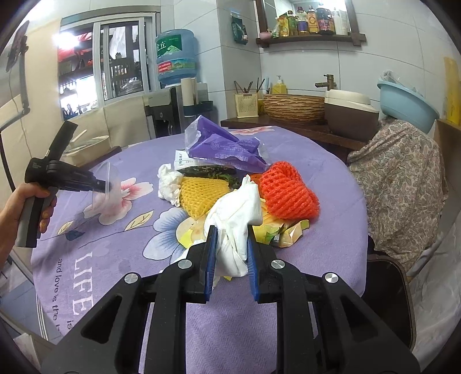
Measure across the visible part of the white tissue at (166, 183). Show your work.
Physical span ≈ 3.7 cm
Endpoints: (158, 183), (180, 185)
Span in pixels = √((180 − 158)² + (185 − 183)²) = 22 px
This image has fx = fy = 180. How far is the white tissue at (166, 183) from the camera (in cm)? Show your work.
Depth = focal length × physical span ÷ span in pixels = 180 × 3.7 ÷ 22 = 30.3 cm
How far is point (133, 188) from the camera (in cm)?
34.1
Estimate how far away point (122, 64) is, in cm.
91.3
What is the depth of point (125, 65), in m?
0.939
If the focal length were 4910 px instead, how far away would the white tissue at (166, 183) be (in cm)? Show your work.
Depth = focal length × physical span ÷ span in pixels = 4910 × 3.7 ÷ 22 = 825.8 cm
